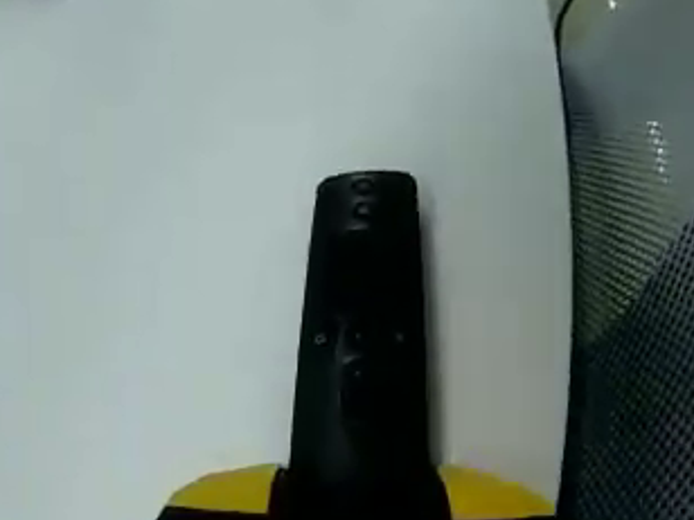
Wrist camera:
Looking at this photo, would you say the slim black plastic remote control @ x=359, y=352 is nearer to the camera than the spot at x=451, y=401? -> yes
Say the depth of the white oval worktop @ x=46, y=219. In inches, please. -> I'd say 7.7 in.
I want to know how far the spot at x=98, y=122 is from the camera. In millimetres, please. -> 233 mm.
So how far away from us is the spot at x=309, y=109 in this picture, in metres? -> Somewhere near 0.226 m.
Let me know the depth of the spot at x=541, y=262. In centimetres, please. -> It's about 16.8 cm away.
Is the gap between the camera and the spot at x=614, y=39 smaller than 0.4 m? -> yes
